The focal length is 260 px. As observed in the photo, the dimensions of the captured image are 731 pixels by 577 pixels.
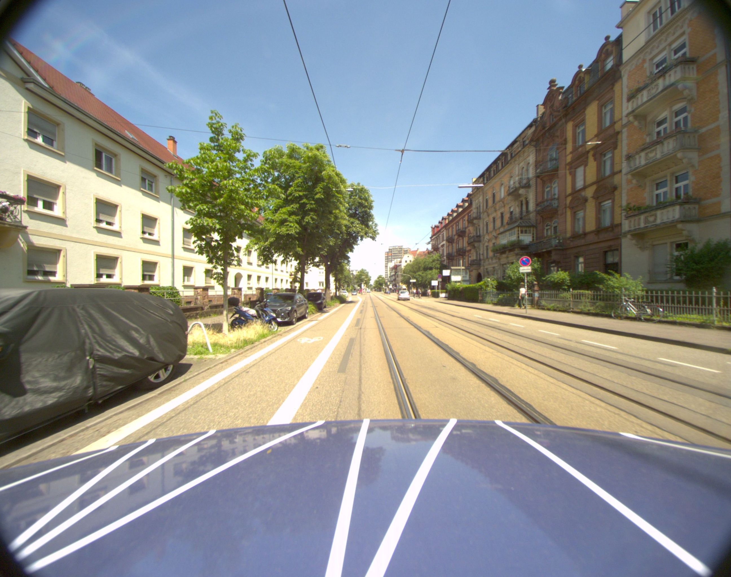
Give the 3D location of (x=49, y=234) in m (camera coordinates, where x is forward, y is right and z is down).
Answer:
(11.60, -14.36, -2.57)

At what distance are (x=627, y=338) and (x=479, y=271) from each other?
33810 millimetres

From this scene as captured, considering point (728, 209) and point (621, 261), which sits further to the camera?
point (621, 261)

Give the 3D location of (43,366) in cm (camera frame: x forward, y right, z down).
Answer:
(282, -355, 82)

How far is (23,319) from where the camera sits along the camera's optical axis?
9.20 ft

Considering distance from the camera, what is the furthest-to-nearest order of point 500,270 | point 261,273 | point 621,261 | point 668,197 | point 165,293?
point 261,273, point 500,270, point 621,261, point 668,197, point 165,293

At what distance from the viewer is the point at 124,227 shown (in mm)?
15163

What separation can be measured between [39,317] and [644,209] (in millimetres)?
24318

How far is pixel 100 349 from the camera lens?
11.1 ft

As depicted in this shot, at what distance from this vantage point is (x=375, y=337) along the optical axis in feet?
28.8

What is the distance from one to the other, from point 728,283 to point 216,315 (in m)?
25.9

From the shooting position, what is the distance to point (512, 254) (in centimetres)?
2764

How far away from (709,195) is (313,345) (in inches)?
822

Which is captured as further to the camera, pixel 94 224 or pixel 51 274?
pixel 94 224

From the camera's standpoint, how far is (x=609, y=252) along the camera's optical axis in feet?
63.4

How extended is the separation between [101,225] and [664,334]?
25413mm

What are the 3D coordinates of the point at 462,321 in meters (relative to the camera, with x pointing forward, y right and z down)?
(13.01, 4.86, 1.50)

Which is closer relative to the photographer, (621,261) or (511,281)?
(621,261)

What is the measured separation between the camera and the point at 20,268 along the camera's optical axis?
10654 mm

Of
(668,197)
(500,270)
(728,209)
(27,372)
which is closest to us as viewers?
(27,372)

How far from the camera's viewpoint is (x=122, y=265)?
593 inches

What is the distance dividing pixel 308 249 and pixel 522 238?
73.8ft

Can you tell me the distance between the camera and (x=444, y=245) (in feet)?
192
